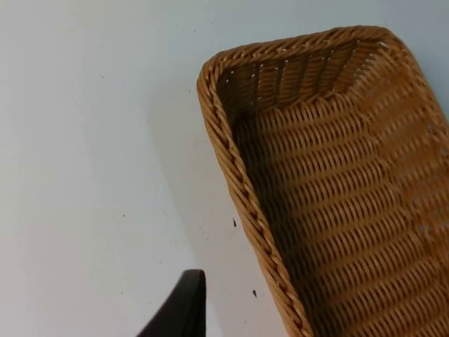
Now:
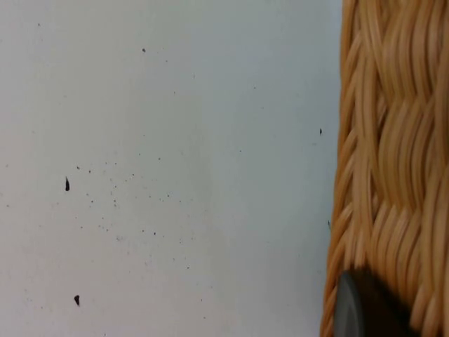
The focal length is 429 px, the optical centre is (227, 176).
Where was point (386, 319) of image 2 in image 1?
on the gripper
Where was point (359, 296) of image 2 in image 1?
on the gripper
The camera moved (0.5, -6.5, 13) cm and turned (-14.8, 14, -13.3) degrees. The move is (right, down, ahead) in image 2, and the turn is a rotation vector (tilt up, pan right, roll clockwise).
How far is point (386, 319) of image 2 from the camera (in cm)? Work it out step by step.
Same point in image 1: it moves with the camera, so can't triangulate
Estimated depth ≈ 8.4 cm
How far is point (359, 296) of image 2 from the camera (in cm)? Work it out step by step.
Same point in image 1: it moves with the camera, so can't triangulate
Estimated depth ≈ 9.6 cm
